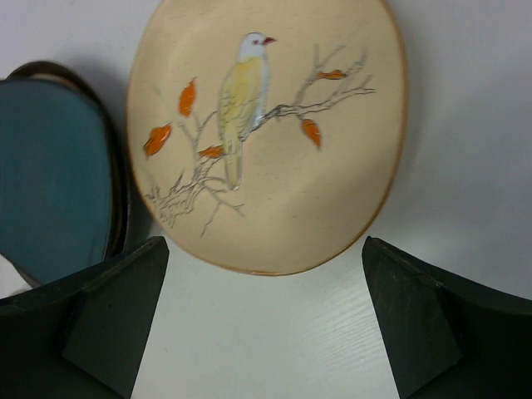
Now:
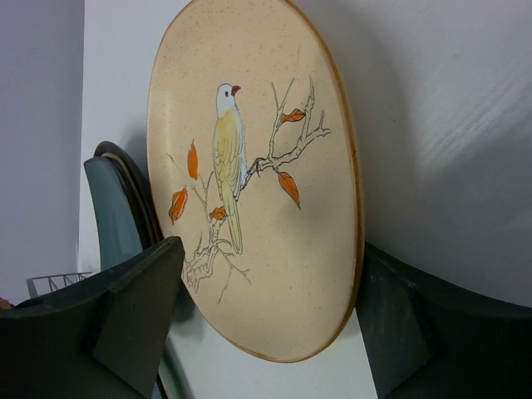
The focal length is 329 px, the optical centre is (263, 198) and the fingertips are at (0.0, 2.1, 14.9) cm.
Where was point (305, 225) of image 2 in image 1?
[323, 165]
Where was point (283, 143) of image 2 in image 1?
[314, 95]
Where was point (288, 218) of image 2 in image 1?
[304, 158]
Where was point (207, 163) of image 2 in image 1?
[209, 102]
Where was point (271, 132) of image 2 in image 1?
[302, 84]
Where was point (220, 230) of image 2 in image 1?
[212, 168]
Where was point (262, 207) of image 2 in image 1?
[274, 147]
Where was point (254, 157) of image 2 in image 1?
[276, 103]
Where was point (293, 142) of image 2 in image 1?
[325, 96]
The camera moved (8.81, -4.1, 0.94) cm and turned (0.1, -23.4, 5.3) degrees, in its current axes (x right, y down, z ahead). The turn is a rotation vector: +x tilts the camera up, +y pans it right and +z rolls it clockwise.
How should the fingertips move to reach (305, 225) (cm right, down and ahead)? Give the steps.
Same point in image 1: (323, 165)
Lens distortion: small
Corrected for the turn = (323, 165) rotated by (-0.1, 23.4, -5.3) degrees = (478, 146)
Shift in x = 478 - 305 = 173 px
Pixels from centre = 478 - 263 = 215 px
Depth = (focal length * move right - pixels from centre * move ahead) / shift = (329 * 8.81 - 215 * 0.94) / 173 = (2898.49 - 202.1) / 173 = 2696.39 / 173 = 15.6 cm
Right of the camera = (x - centre x) * depth / focal length = (305 - 263) * 15.6 / 329 = 2.0 cm
Down from the camera = (y - centre y) * depth / focal length = (225 - 198) * 15.6 / 329 = 1.3 cm
From the fingertips = (right, down, depth) - fingertips = (2.0, 1.3, 15.6) - (0.0, 2.1, 14.9) = (2.0, -0.8, 0.7) cm
Is that point where the fingertips would close? maybe
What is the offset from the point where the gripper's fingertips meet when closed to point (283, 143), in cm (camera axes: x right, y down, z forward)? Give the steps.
Same point in image 1: (314, 95)
Lens distortion: small
Corrected for the turn = (314, 95) rotated by (-0.1, 23.4, -5.3) degrees = (458, 67)
Shift in x = 458 - 283 = 175 px
Pixels from centre = 458 - 263 = 195 px
Depth = (focal length * move right - pixels from centre * move ahead) / shift = (329 * 8.81 - 195 * 0.94) / 175 = (2898.49 - 183.3) / 175 = 2715.19 / 175 = 15.5 cm
Right of the camera = (x - centre x) * depth / focal length = (283 - 263) * 15.5 / 329 = 0.9 cm
Down from the camera = (y - centre y) * depth / focal length = (143 - 198) * 15.5 / 329 = -2.6 cm
From the fingertips = (right, down, depth) - fingertips = (0.9, -2.6, 15.5) - (0.0, 2.1, 14.9) = (0.9, -4.7, 0.6) cm
Is that point where the fingertips would close? no
